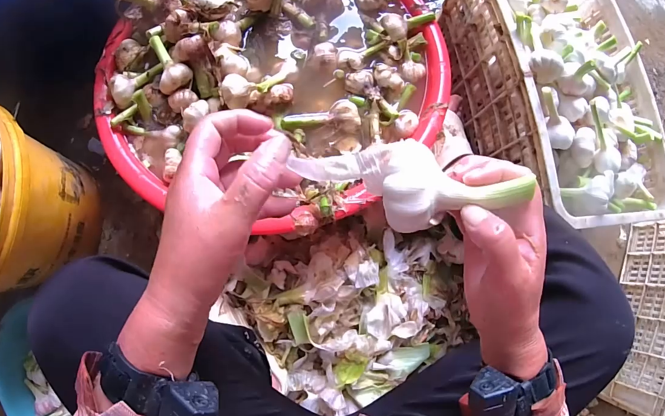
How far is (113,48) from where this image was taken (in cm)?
54.7

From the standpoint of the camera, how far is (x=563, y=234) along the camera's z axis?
401 millimetres

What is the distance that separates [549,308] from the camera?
326 mm

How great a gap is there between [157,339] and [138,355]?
1.9cm

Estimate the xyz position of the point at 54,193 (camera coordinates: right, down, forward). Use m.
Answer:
(-0.436, -0.037, 0.468)

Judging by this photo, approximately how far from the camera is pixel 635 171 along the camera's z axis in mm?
557

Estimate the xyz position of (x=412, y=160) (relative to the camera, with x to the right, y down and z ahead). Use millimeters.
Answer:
(52, -32, 239)

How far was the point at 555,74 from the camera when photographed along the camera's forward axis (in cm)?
47.1

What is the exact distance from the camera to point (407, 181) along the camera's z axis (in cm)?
23.1

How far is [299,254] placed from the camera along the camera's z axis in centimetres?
62.7

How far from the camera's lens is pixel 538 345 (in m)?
0.24

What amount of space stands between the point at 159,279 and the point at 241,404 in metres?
0.19

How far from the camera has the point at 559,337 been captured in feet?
0.97

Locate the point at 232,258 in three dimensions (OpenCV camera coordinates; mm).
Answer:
(-58, 29, 211)
